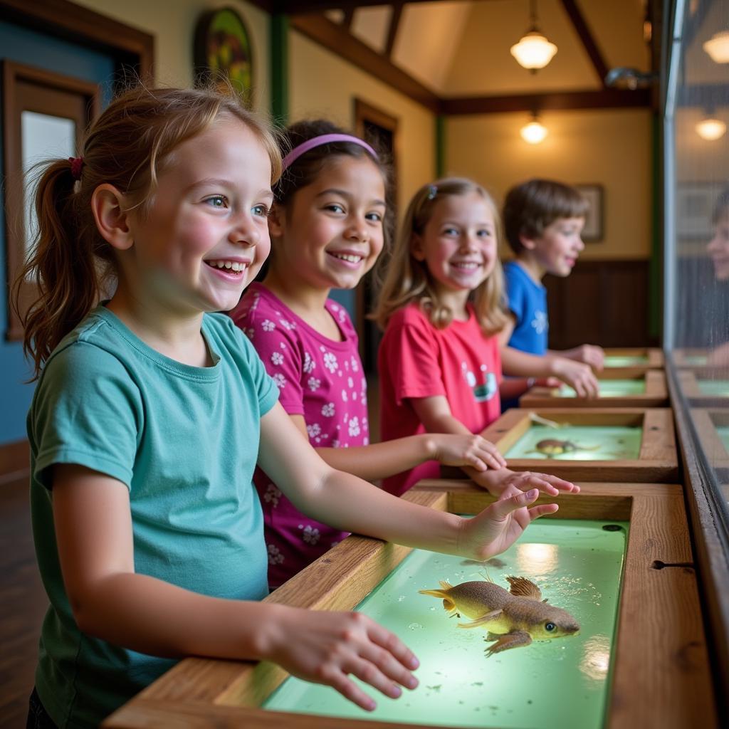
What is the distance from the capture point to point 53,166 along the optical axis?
1144 mm

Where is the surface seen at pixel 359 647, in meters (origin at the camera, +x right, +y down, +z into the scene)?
(0.00, 0.22, 0.71)

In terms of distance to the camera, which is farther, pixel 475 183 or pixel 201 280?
pixel 475 183

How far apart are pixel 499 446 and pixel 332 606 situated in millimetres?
831

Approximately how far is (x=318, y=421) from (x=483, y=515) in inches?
24.5

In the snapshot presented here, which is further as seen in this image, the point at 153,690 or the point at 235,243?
the point at 235,243

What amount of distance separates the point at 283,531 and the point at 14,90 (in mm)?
3830

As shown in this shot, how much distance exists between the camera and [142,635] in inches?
30.8

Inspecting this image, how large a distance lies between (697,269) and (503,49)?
32.5 feet

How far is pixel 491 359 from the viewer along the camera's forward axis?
237 centimetres

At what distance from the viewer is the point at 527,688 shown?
0.77 metres

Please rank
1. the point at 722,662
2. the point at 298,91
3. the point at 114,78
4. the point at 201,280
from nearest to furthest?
the point at 722,662 < the point at 201,280 < the point at 114,78 < the point at 298,91

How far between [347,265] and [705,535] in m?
0.92

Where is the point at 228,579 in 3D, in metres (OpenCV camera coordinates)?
(-0.16, 0.25, 1.06)

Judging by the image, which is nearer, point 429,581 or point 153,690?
point 153,690

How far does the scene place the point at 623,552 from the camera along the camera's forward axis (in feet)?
3.65

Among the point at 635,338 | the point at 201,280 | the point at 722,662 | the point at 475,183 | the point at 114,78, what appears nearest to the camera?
the point at 722,662

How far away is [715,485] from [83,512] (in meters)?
0.78

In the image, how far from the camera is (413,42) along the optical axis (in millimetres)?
10023

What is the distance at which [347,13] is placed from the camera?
820 cm

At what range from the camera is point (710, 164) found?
142cm

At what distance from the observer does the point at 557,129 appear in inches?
438

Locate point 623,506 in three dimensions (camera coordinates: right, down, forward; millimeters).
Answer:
(362, 198, 1251)
